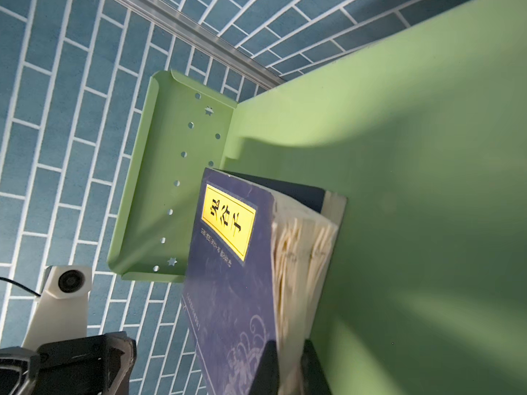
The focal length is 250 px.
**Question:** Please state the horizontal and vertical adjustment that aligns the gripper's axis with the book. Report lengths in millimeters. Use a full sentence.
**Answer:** Lining the jaws up with the book requires a translation of 8mm left and 29mm up.

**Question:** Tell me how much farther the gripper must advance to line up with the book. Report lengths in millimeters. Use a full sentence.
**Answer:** The forward offset of the book from the gripper's fingertips along the gripper's axis is 32mm.

